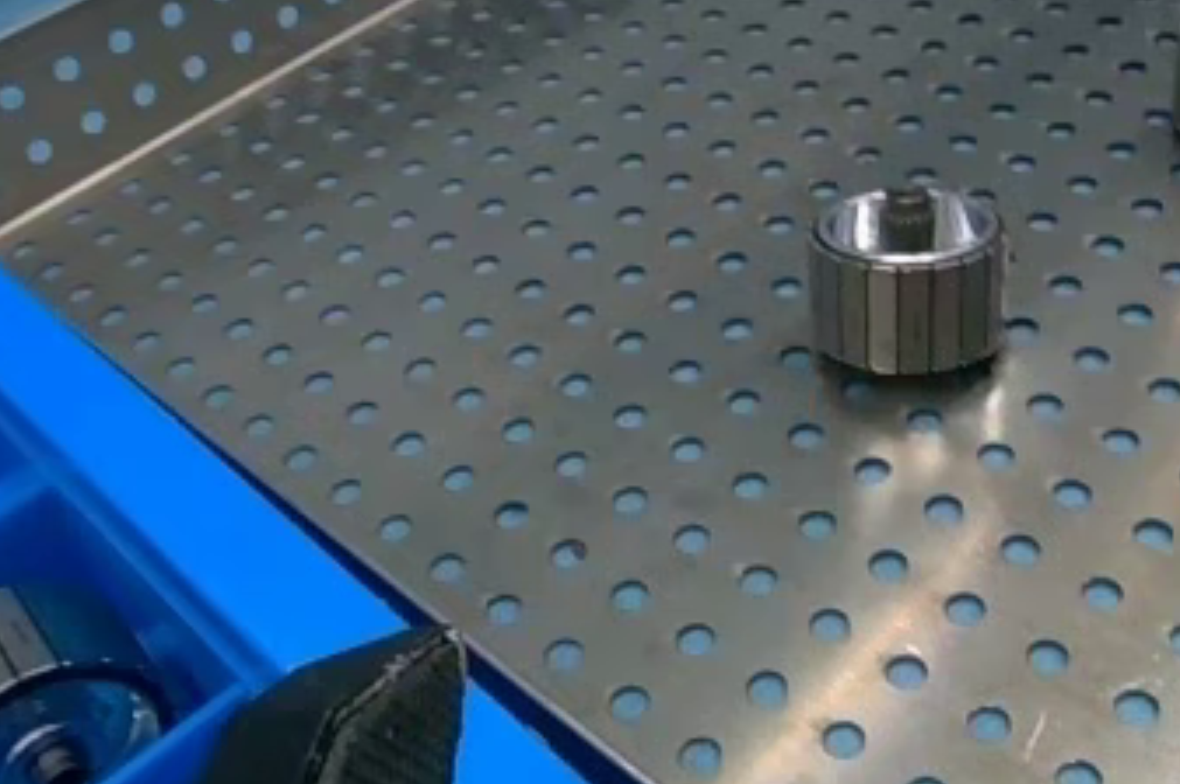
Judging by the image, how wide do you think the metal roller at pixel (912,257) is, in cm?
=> The width of the metal roller at pixel (912,257) is 3.6 cm.
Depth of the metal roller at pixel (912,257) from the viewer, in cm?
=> Looking through the camera, the metal roller at pixel (912,257) is about 25.1 cm away.
